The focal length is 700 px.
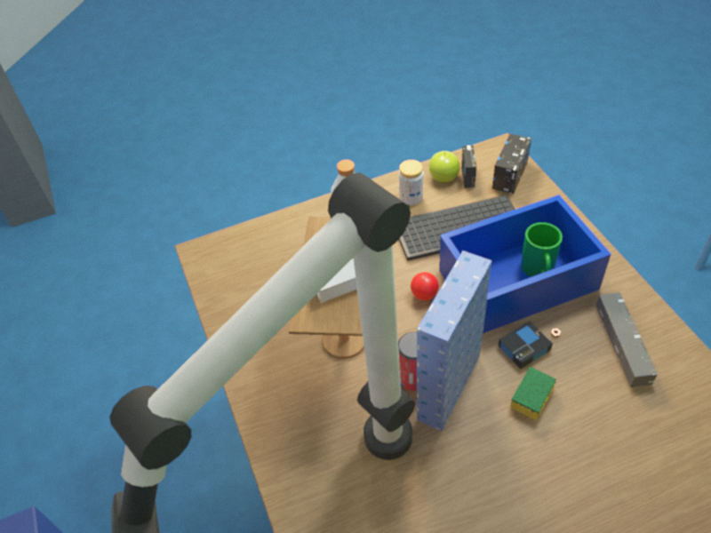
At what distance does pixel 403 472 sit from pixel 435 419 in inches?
4.57

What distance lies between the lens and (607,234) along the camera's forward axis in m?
2.728

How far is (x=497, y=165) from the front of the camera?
5.673 feet

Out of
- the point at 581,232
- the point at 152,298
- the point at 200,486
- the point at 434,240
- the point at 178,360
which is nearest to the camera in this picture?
the point at 581,232

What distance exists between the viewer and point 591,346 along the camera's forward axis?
57.70 inches

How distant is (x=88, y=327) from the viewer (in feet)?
8.509

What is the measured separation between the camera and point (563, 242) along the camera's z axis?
1.623 metres

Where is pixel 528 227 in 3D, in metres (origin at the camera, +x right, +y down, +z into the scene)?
(0.400, -0.089, 1.617)

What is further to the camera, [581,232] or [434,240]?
[434,240]

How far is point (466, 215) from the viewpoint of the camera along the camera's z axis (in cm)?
171.4

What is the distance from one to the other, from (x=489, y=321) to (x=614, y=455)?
1.165 feet

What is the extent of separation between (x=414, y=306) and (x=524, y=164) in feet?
1.723

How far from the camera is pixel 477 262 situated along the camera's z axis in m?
1.231

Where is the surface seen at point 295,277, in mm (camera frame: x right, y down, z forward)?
(-73, 14, 856)

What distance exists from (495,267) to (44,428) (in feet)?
5.329

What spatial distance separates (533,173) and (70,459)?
1683mm

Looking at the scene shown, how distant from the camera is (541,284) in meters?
1.452

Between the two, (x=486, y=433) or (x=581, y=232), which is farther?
(x=581, y=232)

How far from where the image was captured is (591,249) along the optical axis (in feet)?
4.962

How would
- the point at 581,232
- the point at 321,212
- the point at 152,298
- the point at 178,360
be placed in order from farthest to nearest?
the point at 152,298
the point at 178,360
the point at 321,212
the point at 581,232

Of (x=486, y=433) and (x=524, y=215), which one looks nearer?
(x=486, y=433)

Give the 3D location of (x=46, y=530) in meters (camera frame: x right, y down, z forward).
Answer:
(-0.645, 0.552, 1.458)

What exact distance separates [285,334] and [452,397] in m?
0.406
